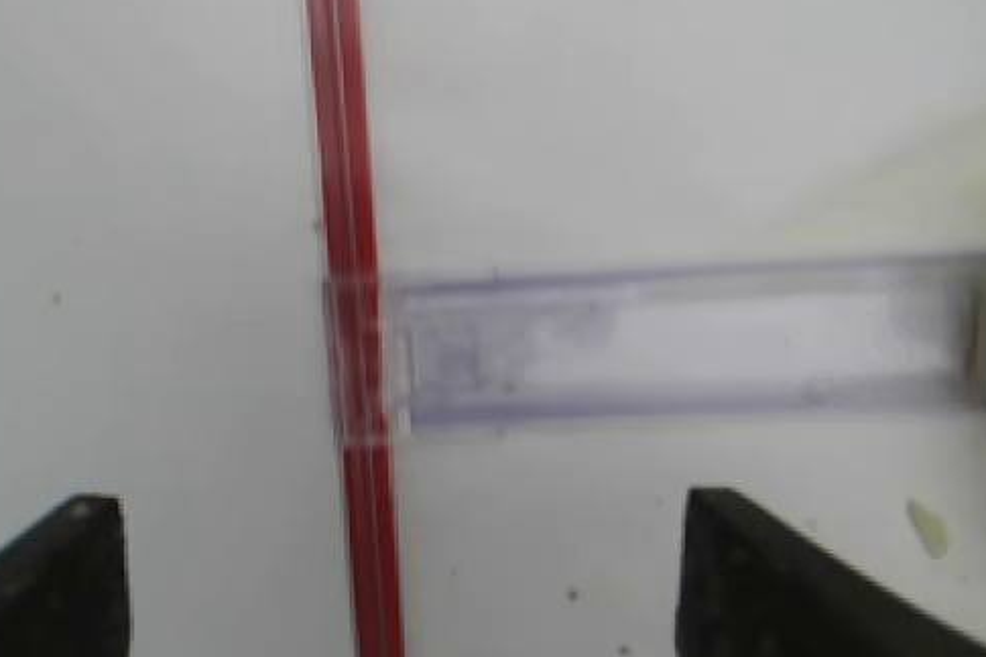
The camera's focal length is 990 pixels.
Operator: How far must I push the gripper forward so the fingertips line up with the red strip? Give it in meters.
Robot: 0.096 m
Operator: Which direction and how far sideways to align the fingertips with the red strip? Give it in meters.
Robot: left: 0.005 m
